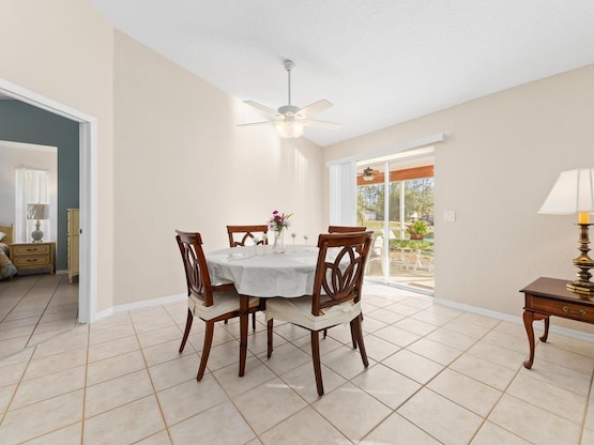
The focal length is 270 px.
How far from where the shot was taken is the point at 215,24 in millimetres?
2638

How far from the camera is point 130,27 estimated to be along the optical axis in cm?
296

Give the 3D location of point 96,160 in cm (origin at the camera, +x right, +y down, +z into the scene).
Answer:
(-206, -64, 286)

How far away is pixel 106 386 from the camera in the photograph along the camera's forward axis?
1.78 metres

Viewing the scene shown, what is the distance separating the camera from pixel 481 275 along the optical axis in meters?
2.96

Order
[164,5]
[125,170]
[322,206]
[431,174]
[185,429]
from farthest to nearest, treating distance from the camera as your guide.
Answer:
1. [322,206]
2. [431,174]
3. [125,170]
4. [164,5]
5. [185,429]

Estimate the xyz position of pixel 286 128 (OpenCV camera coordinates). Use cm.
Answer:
(-10, -94, 269)

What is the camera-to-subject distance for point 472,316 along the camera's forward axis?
9.60ft

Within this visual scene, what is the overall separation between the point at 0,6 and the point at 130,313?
2.81 metres

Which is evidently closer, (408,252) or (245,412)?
(245,412)

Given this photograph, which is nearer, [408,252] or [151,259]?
[151,259]

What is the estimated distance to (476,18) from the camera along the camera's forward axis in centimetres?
199

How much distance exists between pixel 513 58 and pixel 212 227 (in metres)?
3.80

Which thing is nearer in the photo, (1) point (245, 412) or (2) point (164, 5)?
(1) point (245, 412)

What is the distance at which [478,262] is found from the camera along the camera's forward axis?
2983 millimetres

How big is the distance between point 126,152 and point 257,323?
2.42 m

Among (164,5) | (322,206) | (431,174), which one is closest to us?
(164,5)

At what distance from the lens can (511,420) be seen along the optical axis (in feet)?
4.60

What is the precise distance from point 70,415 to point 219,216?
264 centimetres

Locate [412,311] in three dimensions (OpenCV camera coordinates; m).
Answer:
(1.36, 1.05, 3.07)

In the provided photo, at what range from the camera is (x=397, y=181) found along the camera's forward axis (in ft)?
13.6

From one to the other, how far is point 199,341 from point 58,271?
4472 millimetres

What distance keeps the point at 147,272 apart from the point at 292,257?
2.11 meters
